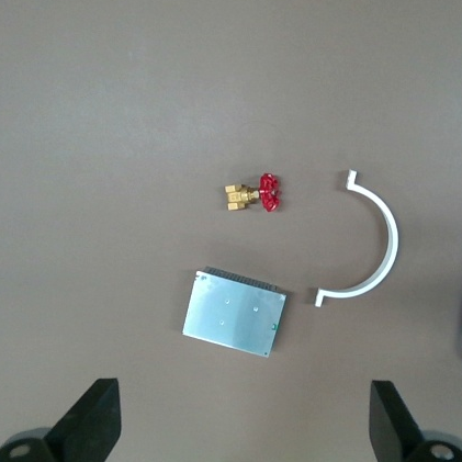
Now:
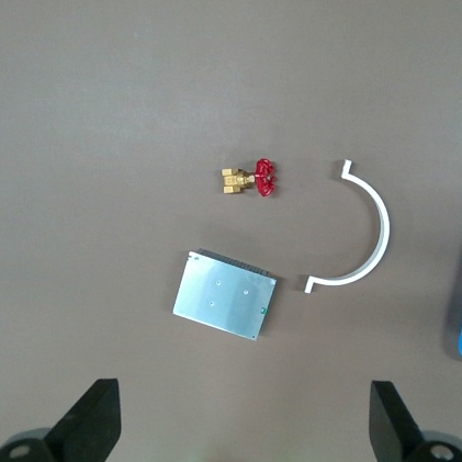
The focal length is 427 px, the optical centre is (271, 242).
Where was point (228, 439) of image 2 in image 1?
[245, 456]
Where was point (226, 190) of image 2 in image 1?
[230, 207]
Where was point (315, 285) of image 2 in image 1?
[325, 299]
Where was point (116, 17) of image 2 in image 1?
[110, 36]
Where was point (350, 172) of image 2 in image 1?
[356, 182]
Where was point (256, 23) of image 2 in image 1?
[252, 36]
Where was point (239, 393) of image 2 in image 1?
[253, 409]
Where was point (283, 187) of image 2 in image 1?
[288, 200]
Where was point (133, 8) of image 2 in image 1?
[126, 26]
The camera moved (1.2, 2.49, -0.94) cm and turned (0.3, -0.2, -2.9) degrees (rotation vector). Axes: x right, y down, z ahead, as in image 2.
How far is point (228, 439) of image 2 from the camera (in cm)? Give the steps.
In image 1: (245, 456)
Lens distortion: small
Without the rotation = (245, 456) rotated by (-0.3, 0.2, 2.9) degrees = (236, 457)
Parallax in y = 457 - 439 = 18 px
Pixels from centre = 457 - 242 = 215 px
Depth = (focal length * move down - pixels from centre * move ahead) / parallax = (427 * 2.49 - 215 * (-0.94)) / 18 = (1063.23 - (-202.1)) / 18 = 1265.33 / 18 = 70.3 cm
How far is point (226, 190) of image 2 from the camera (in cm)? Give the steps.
In image 1: (230, 207)
Lens distortion: small
Without the rotation = (230, 207) rotated by (-0.3, 0.2, 2.9) degrees = (233, 207)
Parallax in y = 207 - 190 = 17 px
Pixels from centre = 207 - 242 = -35 px
Depth = (focal length * move down - pixels from centre * move ahead) / parallax = (427 * 2.49 - (-35) * (-0.94)) / 17 = (1063.23 - 32.9) / 17 = 1030.33 / 17 = 60.6 cm
